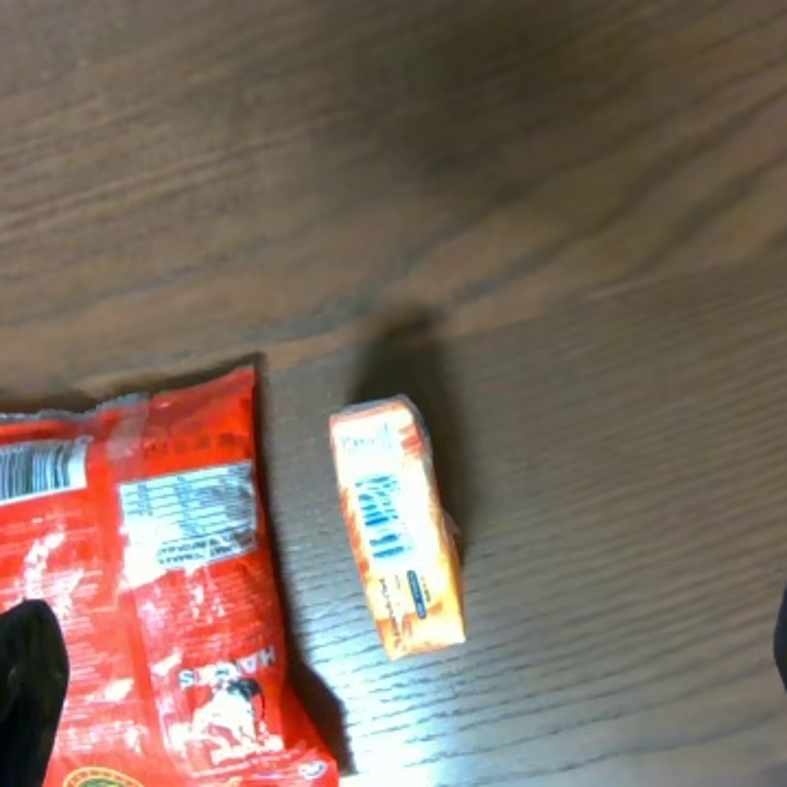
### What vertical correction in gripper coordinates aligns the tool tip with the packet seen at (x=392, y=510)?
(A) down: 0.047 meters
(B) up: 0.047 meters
A

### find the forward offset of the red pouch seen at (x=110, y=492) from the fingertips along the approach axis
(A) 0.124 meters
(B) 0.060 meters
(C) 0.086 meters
A

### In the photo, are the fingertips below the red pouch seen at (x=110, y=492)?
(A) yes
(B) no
A

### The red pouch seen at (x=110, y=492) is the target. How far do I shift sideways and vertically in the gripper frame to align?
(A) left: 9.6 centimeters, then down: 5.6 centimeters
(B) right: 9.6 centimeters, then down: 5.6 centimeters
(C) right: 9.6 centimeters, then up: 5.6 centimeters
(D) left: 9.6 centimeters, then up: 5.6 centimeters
A

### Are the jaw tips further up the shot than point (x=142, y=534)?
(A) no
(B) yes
A

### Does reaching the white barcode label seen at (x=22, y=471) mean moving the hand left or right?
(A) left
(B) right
A

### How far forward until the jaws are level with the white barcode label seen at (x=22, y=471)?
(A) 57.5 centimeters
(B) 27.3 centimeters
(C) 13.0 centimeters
C

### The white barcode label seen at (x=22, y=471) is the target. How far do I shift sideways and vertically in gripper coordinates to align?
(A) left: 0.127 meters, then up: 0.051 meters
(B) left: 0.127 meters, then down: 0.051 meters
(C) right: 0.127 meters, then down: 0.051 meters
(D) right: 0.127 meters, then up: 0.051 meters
B

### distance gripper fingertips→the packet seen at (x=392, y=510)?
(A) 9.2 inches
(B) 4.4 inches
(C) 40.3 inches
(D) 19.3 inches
B

